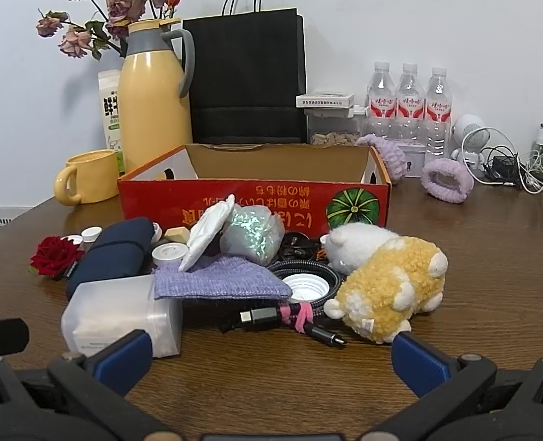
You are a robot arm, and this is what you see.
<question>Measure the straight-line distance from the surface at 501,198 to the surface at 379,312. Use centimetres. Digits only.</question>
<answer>48.6</answer>
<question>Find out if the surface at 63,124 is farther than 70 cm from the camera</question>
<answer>Yes.</answer>
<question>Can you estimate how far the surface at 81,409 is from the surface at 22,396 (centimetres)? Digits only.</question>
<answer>1.4</answer>
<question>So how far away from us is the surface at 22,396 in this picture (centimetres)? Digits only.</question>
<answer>5.9</answer>
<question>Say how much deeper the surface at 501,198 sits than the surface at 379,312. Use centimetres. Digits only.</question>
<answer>33.4</answer>
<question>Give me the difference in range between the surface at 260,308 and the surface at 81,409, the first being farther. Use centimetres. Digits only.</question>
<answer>19.8</answer>
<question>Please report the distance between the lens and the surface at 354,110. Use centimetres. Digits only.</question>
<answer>65.1</answer>
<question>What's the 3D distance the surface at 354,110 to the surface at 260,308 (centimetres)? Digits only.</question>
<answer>50.0</answer>
